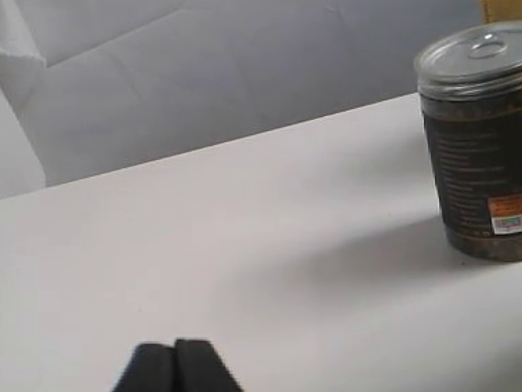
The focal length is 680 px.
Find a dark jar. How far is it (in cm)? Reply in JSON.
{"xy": [497, 144], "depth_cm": 35.4}
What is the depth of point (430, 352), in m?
0.36
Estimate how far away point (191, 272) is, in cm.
50.3
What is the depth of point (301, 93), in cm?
83.7
